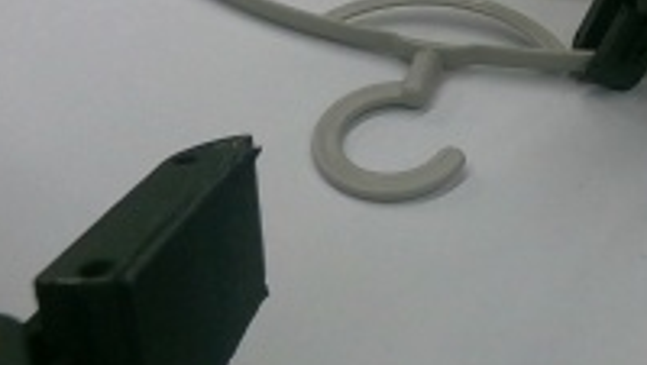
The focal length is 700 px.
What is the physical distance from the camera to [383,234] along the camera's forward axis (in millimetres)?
256

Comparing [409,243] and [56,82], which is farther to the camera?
[56,82]

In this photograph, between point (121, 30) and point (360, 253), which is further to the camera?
point (121, 30)

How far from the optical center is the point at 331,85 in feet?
1.050

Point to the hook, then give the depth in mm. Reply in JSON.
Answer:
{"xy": [383, 153], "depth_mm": 285}

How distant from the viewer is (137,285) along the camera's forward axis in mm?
72

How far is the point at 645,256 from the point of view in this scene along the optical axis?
0.236 m

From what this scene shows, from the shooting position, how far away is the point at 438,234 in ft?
0.832

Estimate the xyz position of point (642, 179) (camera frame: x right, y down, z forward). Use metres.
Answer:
(0.126, -0.001, 0.262)

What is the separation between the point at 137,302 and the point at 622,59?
0.263 metres

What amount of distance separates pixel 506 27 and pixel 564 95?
0.060m

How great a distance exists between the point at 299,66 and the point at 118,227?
259 mm

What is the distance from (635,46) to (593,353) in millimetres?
136

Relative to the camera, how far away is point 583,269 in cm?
23.5

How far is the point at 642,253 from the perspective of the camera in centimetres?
23.6

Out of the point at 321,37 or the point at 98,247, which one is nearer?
the point at 98,247

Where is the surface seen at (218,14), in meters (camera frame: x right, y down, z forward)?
(-0.052, -0.086, 0.370)

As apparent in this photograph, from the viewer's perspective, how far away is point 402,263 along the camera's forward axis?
246mm
